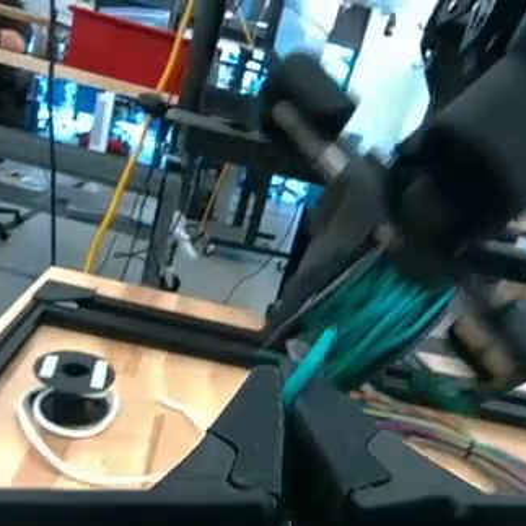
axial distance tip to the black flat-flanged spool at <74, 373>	30 cm
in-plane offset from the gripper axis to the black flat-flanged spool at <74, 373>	14 cm to the left / 16 cm down
